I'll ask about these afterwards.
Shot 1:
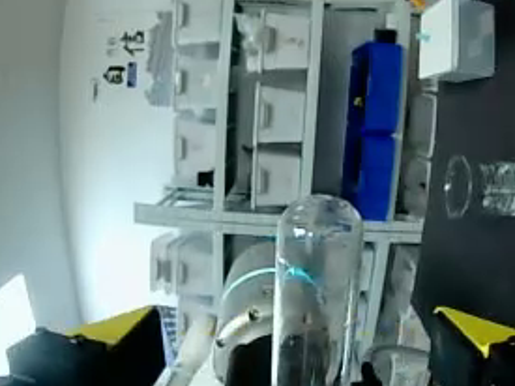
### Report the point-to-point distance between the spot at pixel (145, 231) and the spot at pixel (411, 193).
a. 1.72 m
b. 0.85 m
a. 1.72 m

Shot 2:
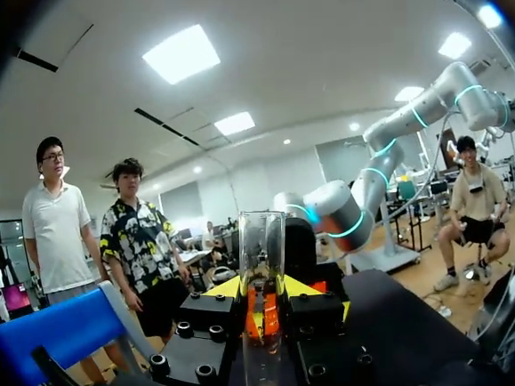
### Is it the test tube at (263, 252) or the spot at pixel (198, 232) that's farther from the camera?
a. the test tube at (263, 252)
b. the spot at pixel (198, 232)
b. the spot at pixel (198, 232)

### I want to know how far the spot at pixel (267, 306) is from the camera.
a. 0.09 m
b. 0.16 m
a. 0.09 m

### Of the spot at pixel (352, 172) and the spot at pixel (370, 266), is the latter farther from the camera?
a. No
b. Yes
a. No

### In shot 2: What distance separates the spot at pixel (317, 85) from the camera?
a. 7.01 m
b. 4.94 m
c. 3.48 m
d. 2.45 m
d. 2.45 m

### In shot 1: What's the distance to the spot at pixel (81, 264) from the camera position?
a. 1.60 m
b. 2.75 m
b. 2.75 m

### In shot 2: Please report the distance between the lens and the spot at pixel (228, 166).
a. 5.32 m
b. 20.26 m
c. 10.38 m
a. 5.32 m

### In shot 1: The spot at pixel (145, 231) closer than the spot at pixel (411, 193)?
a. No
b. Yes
a. No

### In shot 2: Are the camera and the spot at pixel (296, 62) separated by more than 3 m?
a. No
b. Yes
a. No

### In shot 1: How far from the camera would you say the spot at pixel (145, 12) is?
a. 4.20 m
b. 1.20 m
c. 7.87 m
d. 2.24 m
d. 2.24 m

